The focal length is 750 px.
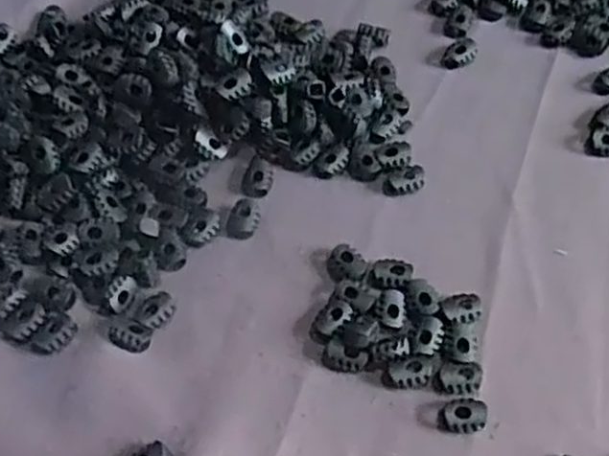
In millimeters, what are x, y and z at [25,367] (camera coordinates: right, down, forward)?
(-142, 71, 386)

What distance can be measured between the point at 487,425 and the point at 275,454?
0.105 m

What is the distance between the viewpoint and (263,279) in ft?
1.364

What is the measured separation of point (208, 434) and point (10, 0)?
0.339 metres

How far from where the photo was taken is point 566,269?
1.340ft

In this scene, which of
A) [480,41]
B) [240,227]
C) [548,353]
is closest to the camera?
[548,353]

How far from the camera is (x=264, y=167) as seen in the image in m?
0.445

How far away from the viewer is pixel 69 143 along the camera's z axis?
433 millimetres

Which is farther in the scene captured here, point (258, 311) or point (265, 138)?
point (265, 138)

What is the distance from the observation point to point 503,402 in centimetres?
37.1

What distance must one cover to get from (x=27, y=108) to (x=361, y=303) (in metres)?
0.226

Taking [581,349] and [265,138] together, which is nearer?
[581,349]

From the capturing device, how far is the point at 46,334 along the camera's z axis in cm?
39.0

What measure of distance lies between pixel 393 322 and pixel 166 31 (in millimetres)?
237

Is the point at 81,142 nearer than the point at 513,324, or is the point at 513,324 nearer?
the point at 513,324

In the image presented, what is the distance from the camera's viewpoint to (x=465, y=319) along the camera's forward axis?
38.8 cm

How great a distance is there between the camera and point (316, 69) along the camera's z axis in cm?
46.5

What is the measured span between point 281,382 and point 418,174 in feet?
0.487

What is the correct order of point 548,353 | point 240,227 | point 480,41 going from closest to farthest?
point 548,353 → point 240,227 → point 480,41

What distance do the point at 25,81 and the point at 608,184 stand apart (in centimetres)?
35.4

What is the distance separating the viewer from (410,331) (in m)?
0.384

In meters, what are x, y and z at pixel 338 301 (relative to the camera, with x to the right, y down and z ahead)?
(0.018, 0.039, 0.397)

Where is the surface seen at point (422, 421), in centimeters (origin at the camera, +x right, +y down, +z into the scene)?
(5.9, 9.6, 36.8)
